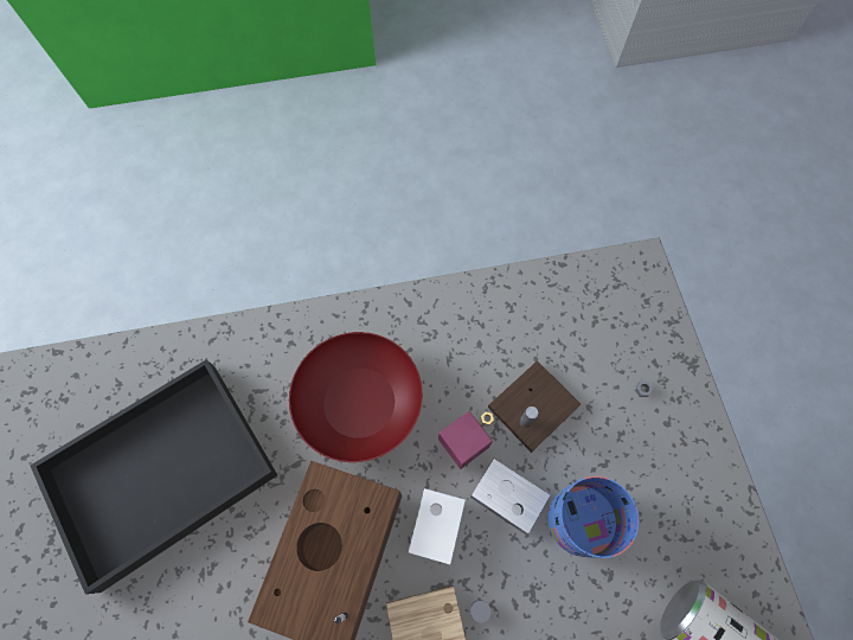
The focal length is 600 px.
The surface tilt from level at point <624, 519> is 89 deg.
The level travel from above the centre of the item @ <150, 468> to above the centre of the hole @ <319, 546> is 20.2 centimetres.
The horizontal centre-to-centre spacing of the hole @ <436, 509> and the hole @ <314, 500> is 12.0 centimetres.
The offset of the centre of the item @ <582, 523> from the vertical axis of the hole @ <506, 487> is 8.6 centimetres.
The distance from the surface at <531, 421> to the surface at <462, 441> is 7.5 centimetres.
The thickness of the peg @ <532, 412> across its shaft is 1.3 centimetres.
